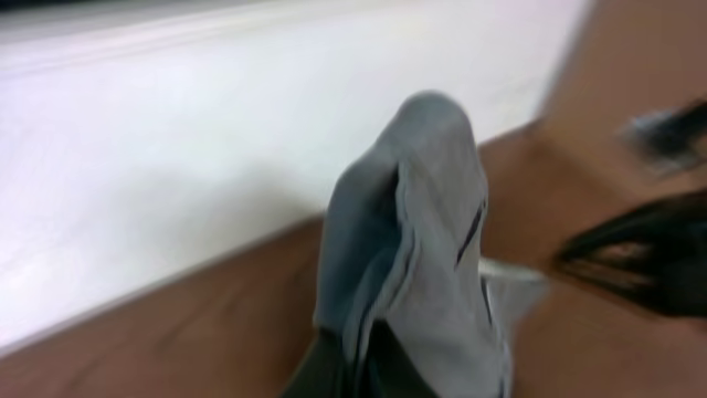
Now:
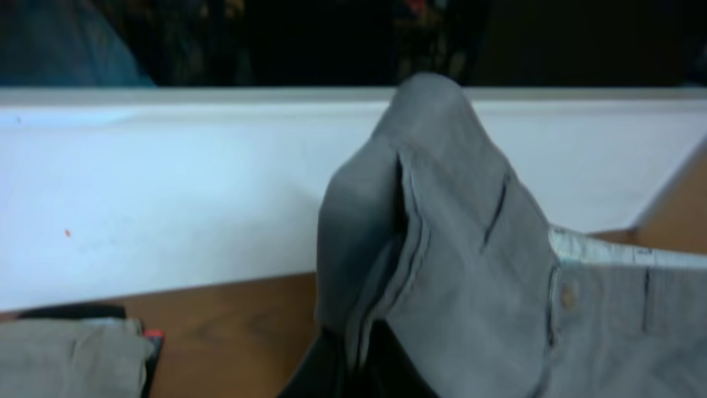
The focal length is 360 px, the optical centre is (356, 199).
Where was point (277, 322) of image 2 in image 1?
[114, 366]
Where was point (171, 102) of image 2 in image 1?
out of view
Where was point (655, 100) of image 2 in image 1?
out of view
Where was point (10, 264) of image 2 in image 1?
out of view
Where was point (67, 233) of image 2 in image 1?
out of view
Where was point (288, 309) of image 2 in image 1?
[130, 342]
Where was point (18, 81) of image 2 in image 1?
out of view
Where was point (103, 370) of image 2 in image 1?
out of view
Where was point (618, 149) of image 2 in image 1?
[503, 32]
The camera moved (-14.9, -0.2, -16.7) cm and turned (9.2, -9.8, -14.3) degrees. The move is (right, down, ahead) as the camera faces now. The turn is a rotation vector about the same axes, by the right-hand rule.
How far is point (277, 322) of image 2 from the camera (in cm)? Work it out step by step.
In image 1: (114, 366)
Lens distortion: small
Corrected for the turn = (114, 366) rotated by (-9.2, 9.8, 14.3) degrees = (143, 361)
Shift in x = 143 - 277 = -134 px
Pixels from centre = 143 - 356 = -213 px
Depth = (focal length * move right - pixels from centre * move ahead) / shift = (360 * (-14.9) - (-213) * (-16.7)) / (-134) = (-5364 - 3557.1) / (-134) = -8921.1 / (-134) = 66.6 cm
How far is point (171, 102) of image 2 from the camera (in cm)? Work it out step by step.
In image 1: out of view, so can't triangulate
Estimated depth: about 48.0 cm
